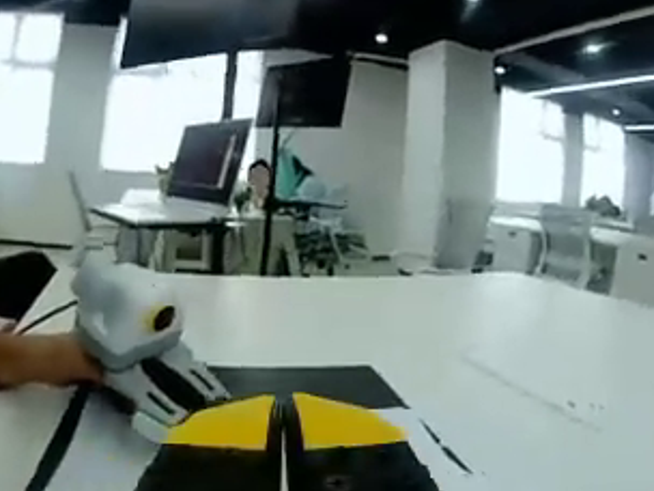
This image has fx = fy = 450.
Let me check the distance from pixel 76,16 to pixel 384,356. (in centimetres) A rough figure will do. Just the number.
501

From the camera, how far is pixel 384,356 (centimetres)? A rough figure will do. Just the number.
58

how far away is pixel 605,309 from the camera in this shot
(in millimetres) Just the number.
853

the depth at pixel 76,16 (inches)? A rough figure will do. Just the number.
153

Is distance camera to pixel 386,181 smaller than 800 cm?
Yes

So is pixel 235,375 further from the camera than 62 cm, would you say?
No

